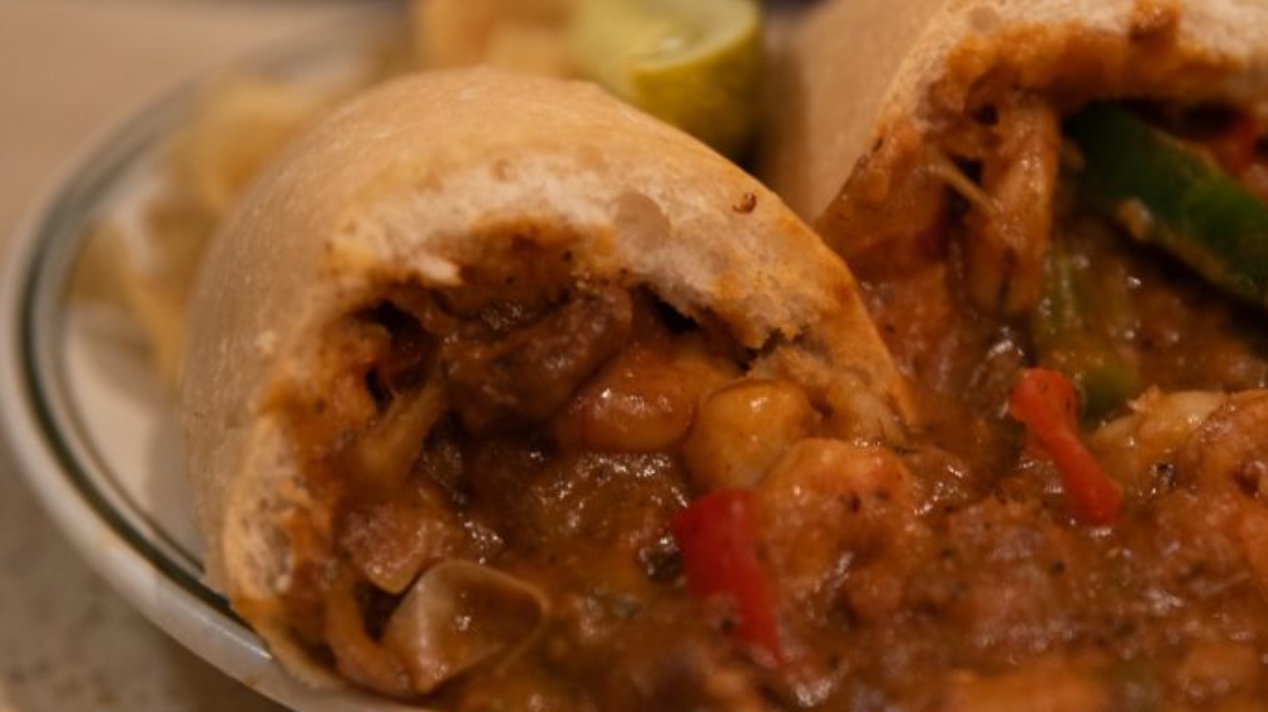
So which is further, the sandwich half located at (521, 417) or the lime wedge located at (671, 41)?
lime wedge
